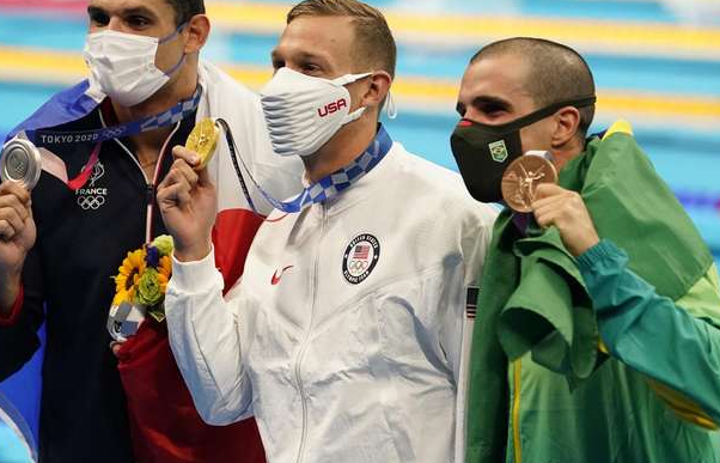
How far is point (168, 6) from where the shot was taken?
5773 millimetres

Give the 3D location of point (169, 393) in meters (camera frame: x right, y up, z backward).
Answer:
(-0.34, -0.29, -5.33)

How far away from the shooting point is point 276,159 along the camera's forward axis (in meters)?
5.82

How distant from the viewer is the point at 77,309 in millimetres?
5555

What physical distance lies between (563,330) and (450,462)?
812 mm

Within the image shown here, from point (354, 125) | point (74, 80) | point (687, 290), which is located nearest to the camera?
point (687, 290)

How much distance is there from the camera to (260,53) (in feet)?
83.6

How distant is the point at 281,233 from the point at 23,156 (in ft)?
1.60

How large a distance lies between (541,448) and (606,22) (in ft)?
71.1

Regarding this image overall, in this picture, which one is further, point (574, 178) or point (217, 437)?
point (217, 437)

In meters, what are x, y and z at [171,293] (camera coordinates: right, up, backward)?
(-0.32, -0.11, -5.05)

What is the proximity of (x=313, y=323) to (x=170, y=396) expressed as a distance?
1.47 ft

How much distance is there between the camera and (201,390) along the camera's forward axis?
507 centimetres

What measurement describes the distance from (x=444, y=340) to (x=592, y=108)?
452 mm

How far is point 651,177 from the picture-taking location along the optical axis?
4.44 m

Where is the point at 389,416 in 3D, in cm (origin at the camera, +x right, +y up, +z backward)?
(5, -30, -479)

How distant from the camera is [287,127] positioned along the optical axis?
5.06 metres

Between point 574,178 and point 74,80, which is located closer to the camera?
point 574,178

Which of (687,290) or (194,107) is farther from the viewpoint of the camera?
(194,107)

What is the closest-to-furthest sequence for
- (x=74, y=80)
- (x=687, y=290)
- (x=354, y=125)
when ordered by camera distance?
(x=687, y=290) → (x=354, y=125) → (x=74, y=80)

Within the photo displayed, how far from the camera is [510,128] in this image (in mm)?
4660

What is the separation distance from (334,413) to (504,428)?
363mm

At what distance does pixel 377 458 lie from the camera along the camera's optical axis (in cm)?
482
